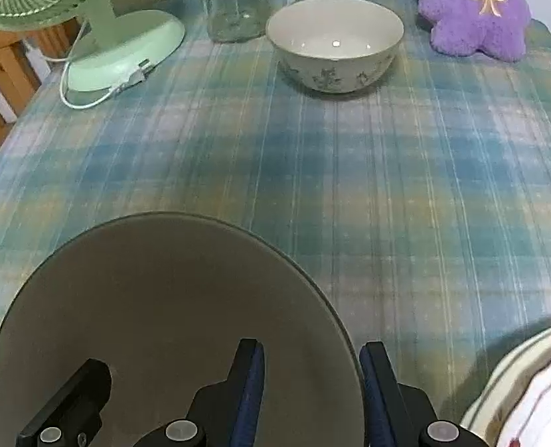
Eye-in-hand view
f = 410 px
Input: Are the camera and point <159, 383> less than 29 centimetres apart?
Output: yep
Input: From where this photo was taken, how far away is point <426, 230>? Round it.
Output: 29 centimetres, roughly.
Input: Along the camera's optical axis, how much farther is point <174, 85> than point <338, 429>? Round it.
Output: My estimate is 33 centimetres.
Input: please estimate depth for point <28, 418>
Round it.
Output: About 11 centimetres.
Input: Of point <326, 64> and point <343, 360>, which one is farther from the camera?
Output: My answer is point <326, 64>.
